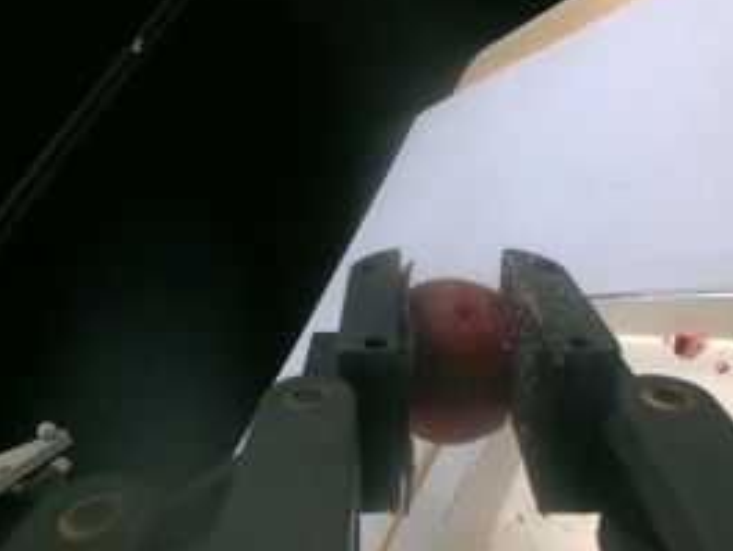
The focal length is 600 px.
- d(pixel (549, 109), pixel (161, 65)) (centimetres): 99.2
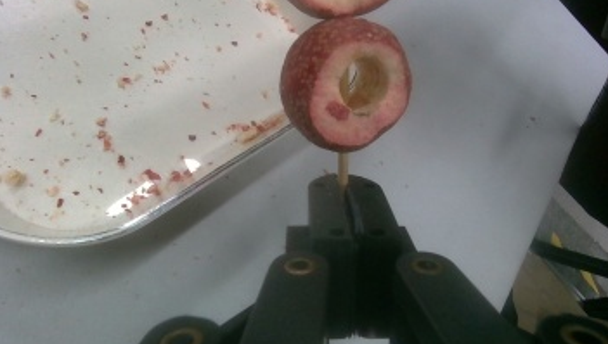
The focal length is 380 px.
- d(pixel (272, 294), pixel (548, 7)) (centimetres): 41.6
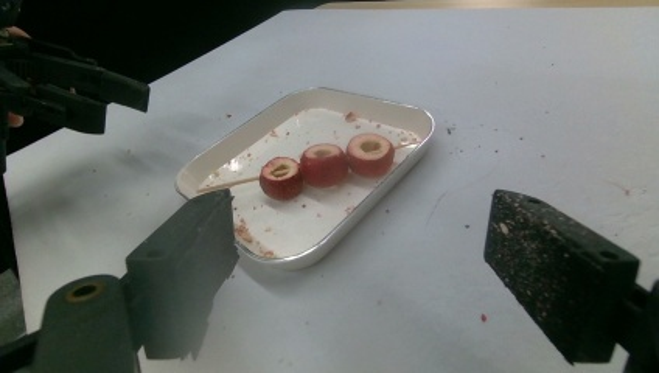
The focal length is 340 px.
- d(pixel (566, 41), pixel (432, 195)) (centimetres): 20.7
